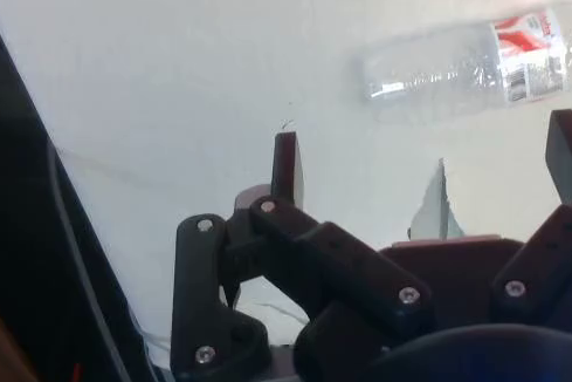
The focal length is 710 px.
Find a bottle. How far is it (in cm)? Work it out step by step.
Position in the image: (535, 55)
Opposite edges: (503, 19), (522, 102)
Apparent size = √((522 - 503)² + (102 - 19)²) = 85 px
True size ≈ 6.9 cm
Depth = focal length × true size / apparent size = 710 × 6.9 / 85 = 57.6 cm
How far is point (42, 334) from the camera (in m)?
1.23
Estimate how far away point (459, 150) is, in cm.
69.1
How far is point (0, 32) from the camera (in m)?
0.60
